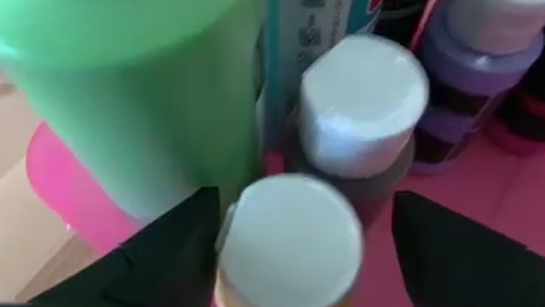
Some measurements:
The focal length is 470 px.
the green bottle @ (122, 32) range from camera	61 millimeters
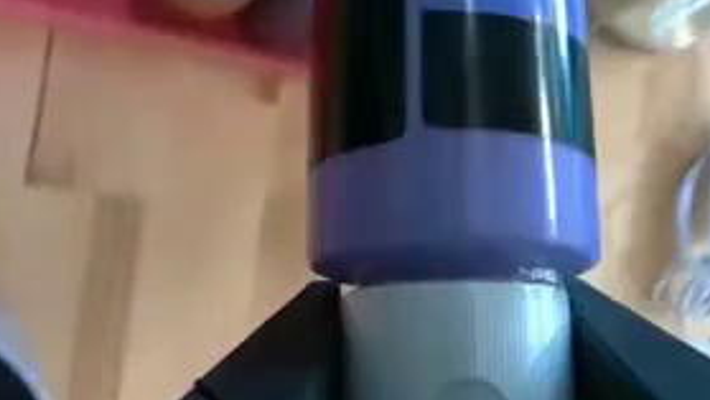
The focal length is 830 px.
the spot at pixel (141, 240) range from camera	310 millimeters
